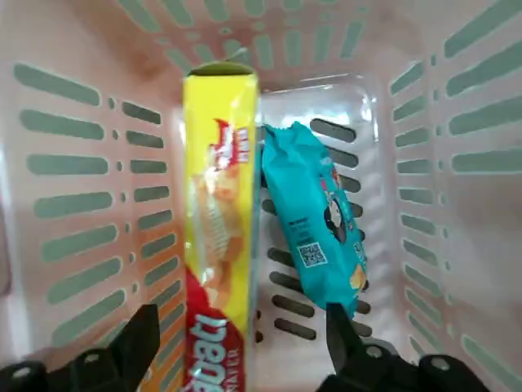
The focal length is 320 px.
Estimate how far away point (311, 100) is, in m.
0.226
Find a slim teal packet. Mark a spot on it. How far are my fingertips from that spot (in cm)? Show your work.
Where the fingertips would meet: at (244, 308), depth ≈ 15.6 cm
Slim teal packet: at (314, 212), depth ≈ 18.4 cm
Forward = object depth − fingertip depth = 18.4 − 15.6 = 2.8 cm
Right of the fingertips ≈ 3.9 cm
Down from the fingertips ≈ -4.6 cm
Total distance = √(forward² + right² + down²) = √(2.8² + 3.9² + (-4.6)²) = 6.6 cm
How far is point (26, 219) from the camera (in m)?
0.110
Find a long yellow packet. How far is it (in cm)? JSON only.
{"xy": [216, 237], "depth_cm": 14.1}
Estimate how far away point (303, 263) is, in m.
0.196
